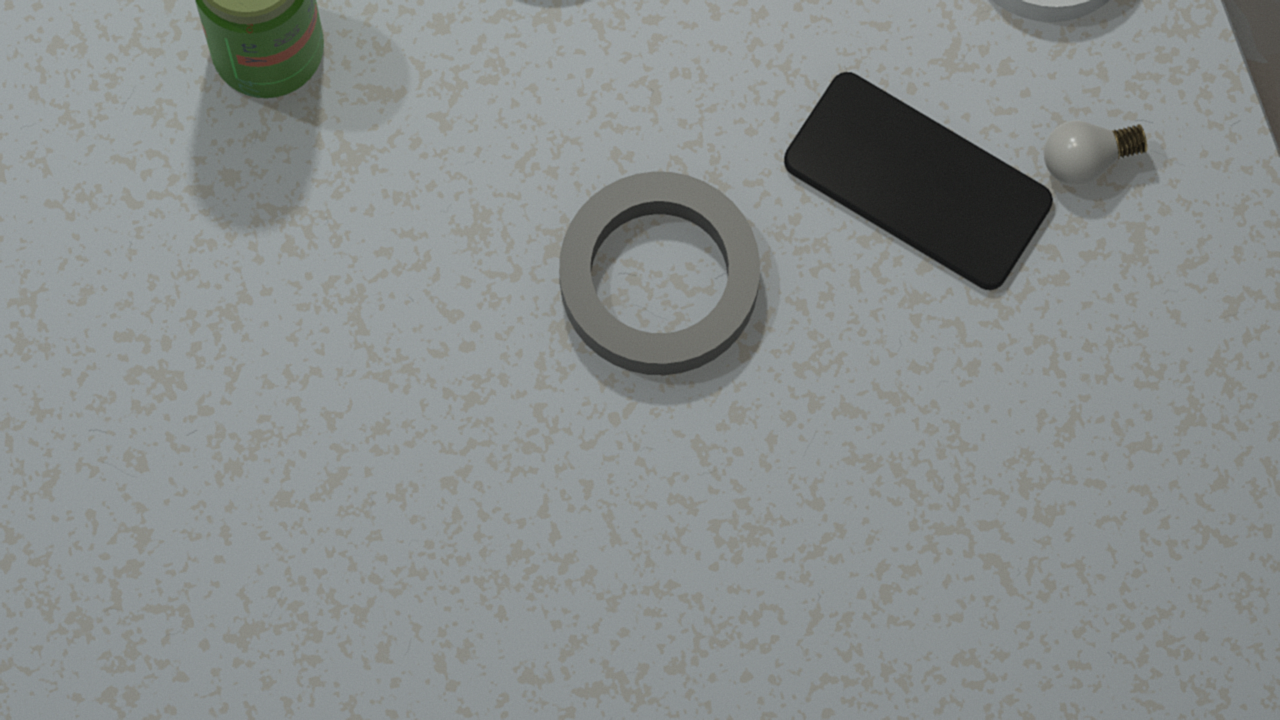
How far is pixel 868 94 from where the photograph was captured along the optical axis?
221.0 centimetres

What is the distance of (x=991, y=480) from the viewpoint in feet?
7.08

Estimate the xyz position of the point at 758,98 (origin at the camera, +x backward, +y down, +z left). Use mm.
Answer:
(-2218, -147, -67)

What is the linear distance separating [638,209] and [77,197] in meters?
0.31

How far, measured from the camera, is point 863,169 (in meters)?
2.20

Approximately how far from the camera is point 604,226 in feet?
7.12

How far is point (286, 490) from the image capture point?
2154 mm

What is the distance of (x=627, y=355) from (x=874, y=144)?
0.19 metres

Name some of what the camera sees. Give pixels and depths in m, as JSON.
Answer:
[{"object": "bulb", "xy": [1089, 150], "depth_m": 2.173}]

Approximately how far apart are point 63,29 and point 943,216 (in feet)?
1.66

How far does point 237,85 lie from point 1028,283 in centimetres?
45.3

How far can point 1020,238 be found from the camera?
218.7 centimetres

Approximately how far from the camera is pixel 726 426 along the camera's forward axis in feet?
7.10

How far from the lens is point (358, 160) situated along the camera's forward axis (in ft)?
7.24

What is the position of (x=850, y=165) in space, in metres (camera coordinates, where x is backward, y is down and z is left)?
(-2.198, -0.108, -0.117)
